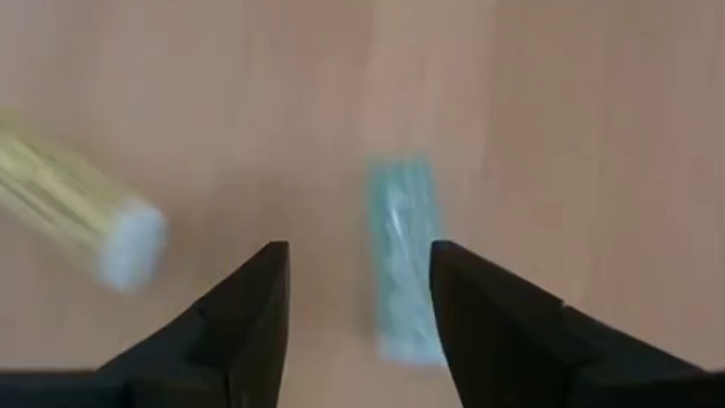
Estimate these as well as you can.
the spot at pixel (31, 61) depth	0.15 m.
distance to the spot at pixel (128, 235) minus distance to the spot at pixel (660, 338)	-0.05 m.
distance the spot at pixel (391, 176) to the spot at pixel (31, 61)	0.12 m.
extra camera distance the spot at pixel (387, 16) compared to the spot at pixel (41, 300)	0.03 m.
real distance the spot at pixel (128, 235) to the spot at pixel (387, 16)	0.12 m.
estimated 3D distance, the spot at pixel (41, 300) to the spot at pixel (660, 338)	0.22 m.
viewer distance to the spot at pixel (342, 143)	0.18 m.
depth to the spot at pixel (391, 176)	0.18 m.
